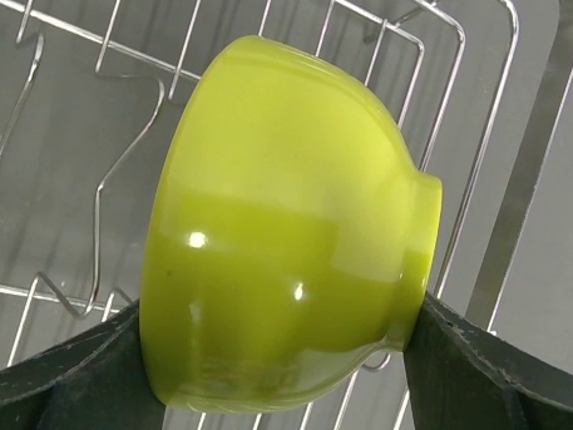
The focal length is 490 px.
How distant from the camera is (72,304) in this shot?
23.3 centimetres

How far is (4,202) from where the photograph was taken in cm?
21.7

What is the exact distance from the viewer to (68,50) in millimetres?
219

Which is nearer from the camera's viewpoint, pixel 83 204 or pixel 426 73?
pixel 83 204

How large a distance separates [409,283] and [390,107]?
0.626ft

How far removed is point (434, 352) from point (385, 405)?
232 millimetres

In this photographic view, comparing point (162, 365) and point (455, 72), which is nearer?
point (162, 365)

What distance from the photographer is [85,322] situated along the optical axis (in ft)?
0.78

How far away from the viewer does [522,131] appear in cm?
33.0

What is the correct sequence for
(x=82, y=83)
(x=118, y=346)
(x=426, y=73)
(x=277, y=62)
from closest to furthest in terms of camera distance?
(x=118, y=346), (x=277, y=62), (x=82, y=83), (x=426, y=73)

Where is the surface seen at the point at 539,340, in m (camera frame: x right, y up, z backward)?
(0.194, -0.096, -0.366)

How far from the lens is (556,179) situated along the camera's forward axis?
34.9 centimetres

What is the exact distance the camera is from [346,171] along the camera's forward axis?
11.3 cm

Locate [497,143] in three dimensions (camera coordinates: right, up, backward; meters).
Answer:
(0.140, 0.048, -0.323)

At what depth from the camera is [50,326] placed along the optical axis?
0.23 meters

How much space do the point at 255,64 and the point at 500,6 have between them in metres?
0.26

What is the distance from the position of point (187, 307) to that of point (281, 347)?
2.2 cm

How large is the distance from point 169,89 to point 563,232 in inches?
11.78

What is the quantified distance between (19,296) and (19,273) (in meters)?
0.01

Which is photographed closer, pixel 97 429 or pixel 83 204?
pixel 97 429

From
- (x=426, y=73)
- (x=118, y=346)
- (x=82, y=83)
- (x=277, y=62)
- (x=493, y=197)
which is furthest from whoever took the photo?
(x=493, y=197)

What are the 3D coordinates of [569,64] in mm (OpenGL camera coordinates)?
(113, 60, -192)

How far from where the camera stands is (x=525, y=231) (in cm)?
34.4
